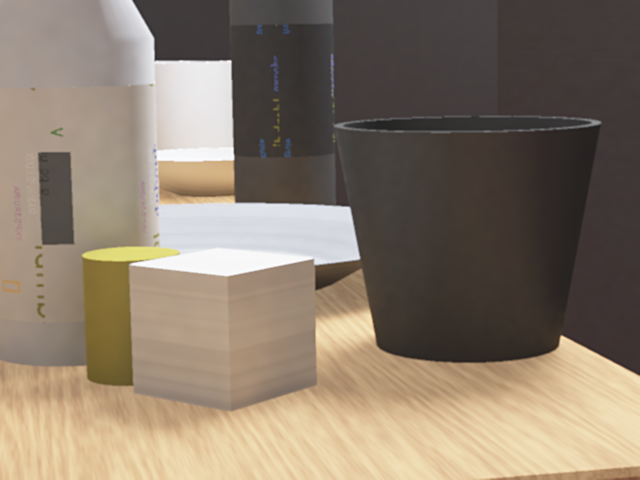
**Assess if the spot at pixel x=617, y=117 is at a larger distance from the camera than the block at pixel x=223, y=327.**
yep

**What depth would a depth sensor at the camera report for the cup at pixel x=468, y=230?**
478 mm

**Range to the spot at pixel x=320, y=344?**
527 mm

